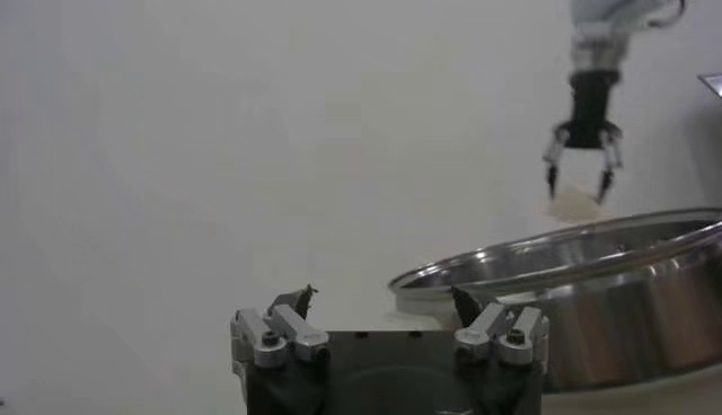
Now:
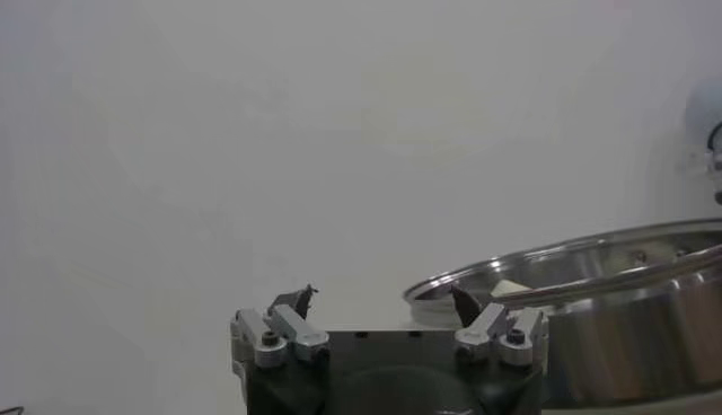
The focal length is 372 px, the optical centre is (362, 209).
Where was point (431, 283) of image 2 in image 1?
[417, 274]
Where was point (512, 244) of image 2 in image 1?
[498, 236]
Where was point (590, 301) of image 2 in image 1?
[570, 287]
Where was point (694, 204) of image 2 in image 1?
[674, 197]
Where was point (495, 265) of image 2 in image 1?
[481, 256]
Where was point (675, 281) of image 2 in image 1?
[651, 267]
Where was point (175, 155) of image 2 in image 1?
[158, 146]
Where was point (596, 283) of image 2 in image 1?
[576, 269]
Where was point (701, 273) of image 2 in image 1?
[676, 259]
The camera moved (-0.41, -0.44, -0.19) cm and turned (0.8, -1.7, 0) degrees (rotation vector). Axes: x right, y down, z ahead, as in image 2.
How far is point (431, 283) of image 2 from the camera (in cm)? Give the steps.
Same point in image 1: (417, 274)
Lens distortion: small
With the camera's turn undone = (417, 274) rotated by (-0.8, 1.7, 0) degrees = (428, 280)
Disparity in x = 428 − 431 = -3 px, too small to triangulate
Depth ≈ 42.7 cm
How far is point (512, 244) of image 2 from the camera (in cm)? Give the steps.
Same point in image 1: (498, 236)
Lens distortion: small
With the camera's turn undone = (498, 236) rotated by (-0.8, 1.7, 0) degrees = (511, 242)
Disparity in y = 242 − 244 = -2 px, too small to triangulate
Depth ≈ 74.9 cm
